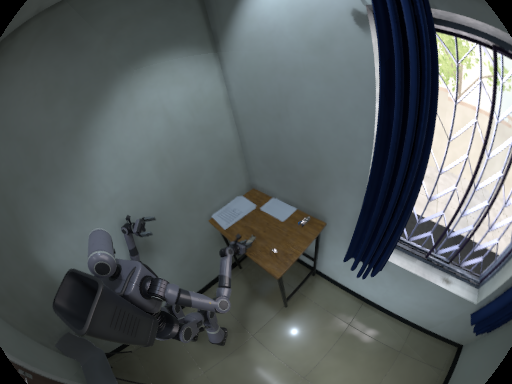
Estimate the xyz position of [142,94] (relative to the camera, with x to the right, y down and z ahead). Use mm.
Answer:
(-641, -550, 771)

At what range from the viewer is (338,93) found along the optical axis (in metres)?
0.623

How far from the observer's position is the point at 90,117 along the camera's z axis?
60.8 centimetres

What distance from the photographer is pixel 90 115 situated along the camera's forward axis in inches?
23.76

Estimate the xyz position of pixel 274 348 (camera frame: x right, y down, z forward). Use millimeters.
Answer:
(156, 1316, 1107)

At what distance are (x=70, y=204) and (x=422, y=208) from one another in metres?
4.156

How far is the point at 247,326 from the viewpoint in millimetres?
1314

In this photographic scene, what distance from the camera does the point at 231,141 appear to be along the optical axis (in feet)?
4.327

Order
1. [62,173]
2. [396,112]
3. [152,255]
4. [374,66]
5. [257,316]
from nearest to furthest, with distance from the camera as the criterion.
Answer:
1. [396,112]
2. [374,66]
3. [62,173]
4. [152,255]
5. [257,316]

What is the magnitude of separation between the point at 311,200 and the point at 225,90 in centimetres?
96.4

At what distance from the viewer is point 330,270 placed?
140.4 centimetres

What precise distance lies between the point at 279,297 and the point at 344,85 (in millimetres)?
1709

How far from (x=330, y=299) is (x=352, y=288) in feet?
0.754

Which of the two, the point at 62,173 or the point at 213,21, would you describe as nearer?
the point at 62,173

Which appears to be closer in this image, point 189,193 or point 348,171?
point 348,171

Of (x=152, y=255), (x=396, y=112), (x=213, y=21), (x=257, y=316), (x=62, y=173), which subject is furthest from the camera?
(x=257, y=316)

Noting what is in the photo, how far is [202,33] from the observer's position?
82.1 centimetres

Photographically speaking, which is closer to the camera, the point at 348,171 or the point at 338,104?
the point at 338,104

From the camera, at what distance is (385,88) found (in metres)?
0.405

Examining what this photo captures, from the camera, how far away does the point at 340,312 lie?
4.038 ft

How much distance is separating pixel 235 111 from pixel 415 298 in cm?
189.4

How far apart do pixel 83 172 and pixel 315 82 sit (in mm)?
1279

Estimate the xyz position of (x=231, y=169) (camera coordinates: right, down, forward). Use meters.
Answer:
(-0.194, -0.178, 1.412)
